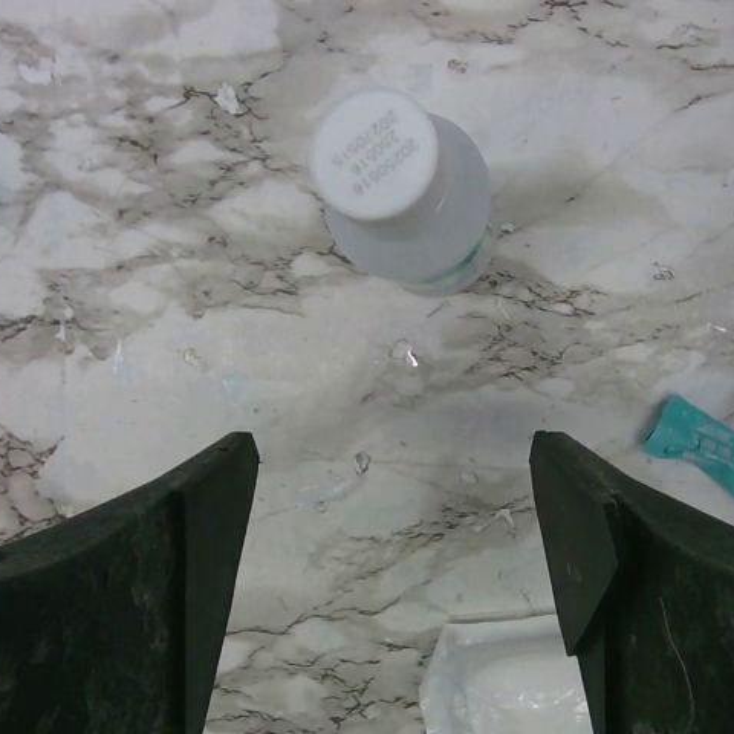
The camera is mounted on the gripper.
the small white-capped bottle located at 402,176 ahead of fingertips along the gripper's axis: 31 millimeters
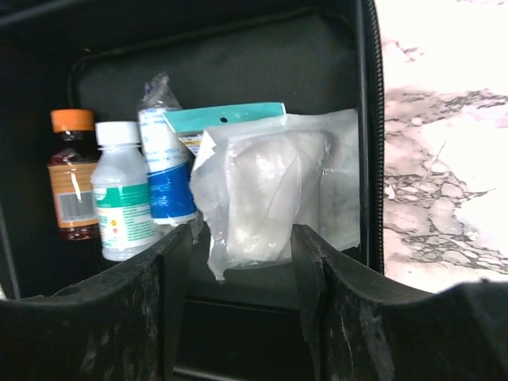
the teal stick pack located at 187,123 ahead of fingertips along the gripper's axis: 83 millimeters
